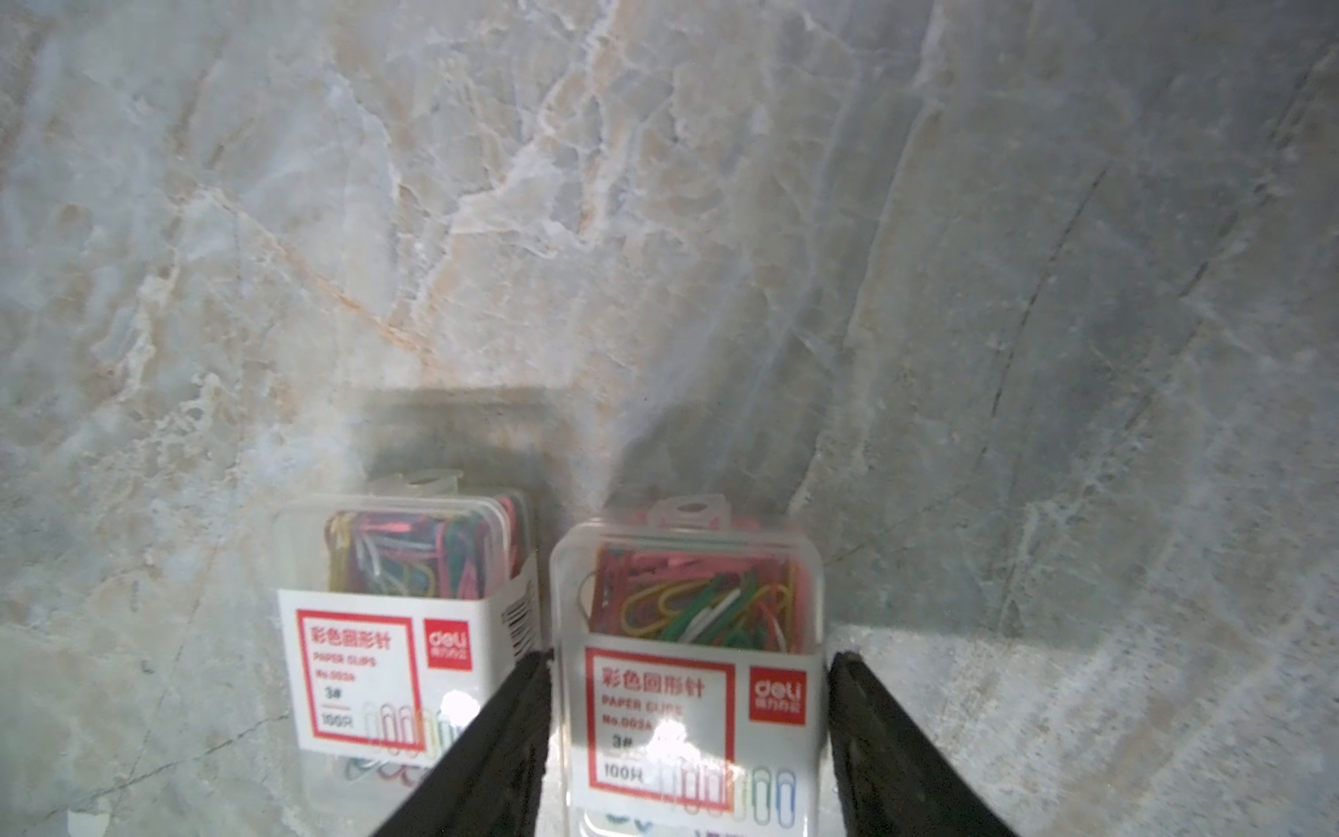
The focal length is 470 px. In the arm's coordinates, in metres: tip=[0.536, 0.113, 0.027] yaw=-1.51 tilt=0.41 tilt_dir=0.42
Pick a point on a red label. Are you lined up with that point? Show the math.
Red label: pixel (778, 692)
Going straight down, the gripper lands at: (682, 683)
Offset right in the picture ≈ 0.018 m
Offset up in the picture ≈ 0.005 m
Picture right, in the arm's axes = (cos(yaw), sin(yaw)) = (cos(-1.51), sin(-1.51)) = (0.061, -0.998)
Picture up, in the arm's axes = (-sin(yaw), cos(yaw)) = (0.998, 0.061)
Move = offset right × picture right + offset up × picture up = 0.018 × (0.061, -0.998) + 0.005 × (0.998, 0.061) = (0.006, -0.018) m
Target = tip + move = (0.536, 0.113) + (0.006, -0.018) = (0.542, 0.095) m
Distance to move = √(0.006² + (-0.018)²) = 0.019 m
Lined up (within 0.02 m)? 0.019 < 0.02, so yes
